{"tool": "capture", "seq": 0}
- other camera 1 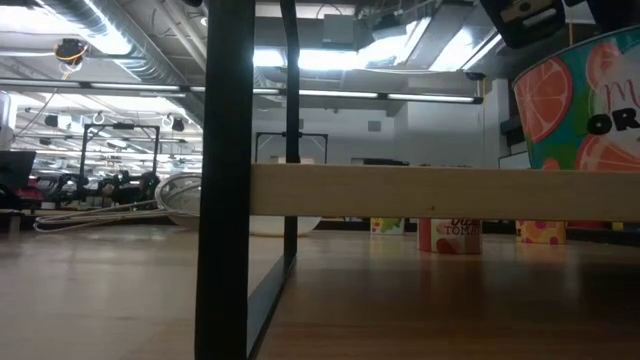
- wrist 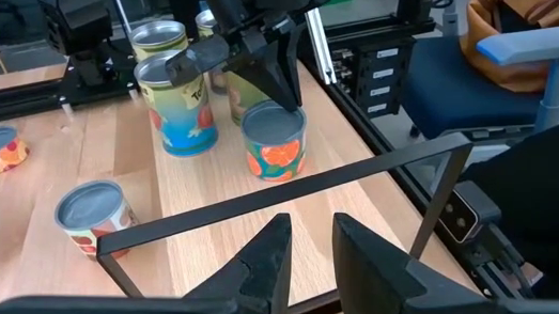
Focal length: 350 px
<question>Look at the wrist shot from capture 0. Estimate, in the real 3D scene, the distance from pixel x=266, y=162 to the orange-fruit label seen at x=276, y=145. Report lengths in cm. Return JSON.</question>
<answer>{"result_cm": 2.5}</answer>
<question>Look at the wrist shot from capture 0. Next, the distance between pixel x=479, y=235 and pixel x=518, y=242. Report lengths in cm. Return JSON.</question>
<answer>{"result_cm": 34.6}</answer>
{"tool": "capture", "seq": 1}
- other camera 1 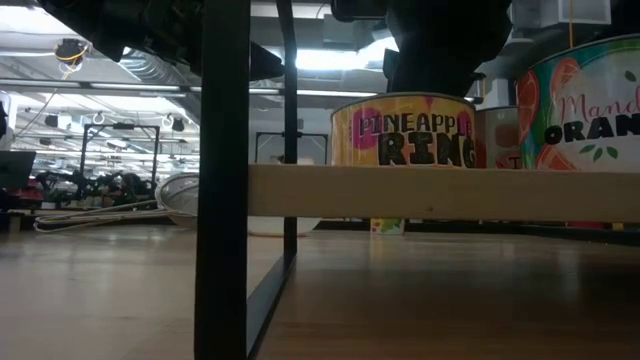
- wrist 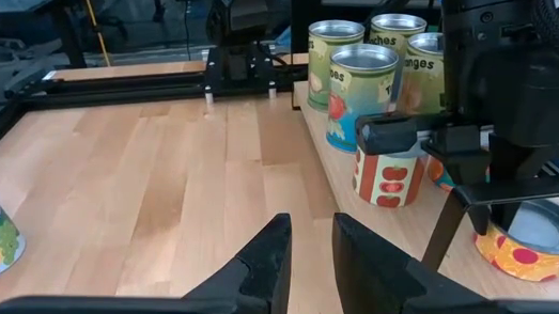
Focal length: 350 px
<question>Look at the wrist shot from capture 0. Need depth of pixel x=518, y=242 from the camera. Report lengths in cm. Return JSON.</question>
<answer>{"result_cm": 57.2}</answer>
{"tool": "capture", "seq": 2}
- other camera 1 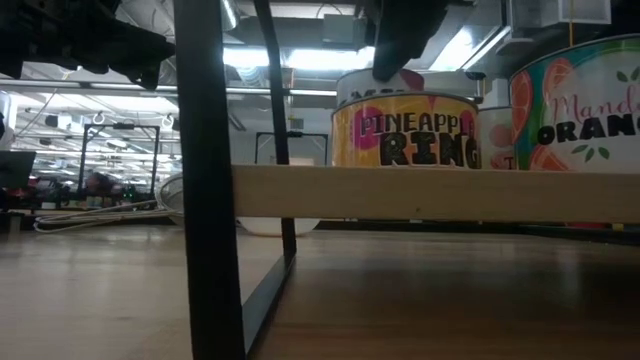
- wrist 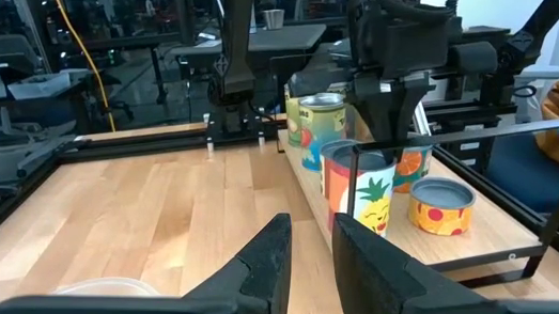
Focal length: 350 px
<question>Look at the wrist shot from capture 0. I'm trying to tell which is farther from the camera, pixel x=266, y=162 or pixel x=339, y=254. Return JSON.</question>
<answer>{"result": "pixel x=266, y=162"}</answer>
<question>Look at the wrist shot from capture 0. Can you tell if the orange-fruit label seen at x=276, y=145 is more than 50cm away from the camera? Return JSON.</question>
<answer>{"result": false}</answer>
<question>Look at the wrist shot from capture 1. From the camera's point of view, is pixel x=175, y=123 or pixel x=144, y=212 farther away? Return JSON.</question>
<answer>{"result": "pixel x=175, y=123"}</answer>
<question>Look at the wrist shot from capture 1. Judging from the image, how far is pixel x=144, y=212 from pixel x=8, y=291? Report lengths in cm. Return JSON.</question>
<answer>{"result_cm": 13.6}</answer>
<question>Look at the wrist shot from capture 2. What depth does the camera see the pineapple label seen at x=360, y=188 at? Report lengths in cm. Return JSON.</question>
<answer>{"result_cm": 31.2}</answer>
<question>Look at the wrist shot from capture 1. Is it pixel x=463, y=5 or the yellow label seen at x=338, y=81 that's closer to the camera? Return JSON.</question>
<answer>{"result": "pixel x=463, y=5"}</answer>
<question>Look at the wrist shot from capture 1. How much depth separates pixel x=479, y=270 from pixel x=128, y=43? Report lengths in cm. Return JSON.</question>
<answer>{"result_cm": 294.3}</answer>
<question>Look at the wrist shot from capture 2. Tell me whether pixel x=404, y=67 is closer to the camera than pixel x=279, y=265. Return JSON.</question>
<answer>{"result": false}</answer>
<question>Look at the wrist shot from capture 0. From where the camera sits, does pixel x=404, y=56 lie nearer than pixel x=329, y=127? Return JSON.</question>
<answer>{"result": false}</answer>
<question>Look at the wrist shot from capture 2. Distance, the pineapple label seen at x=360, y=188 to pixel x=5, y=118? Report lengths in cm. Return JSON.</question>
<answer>{"result_cm": 307.6}</answer>
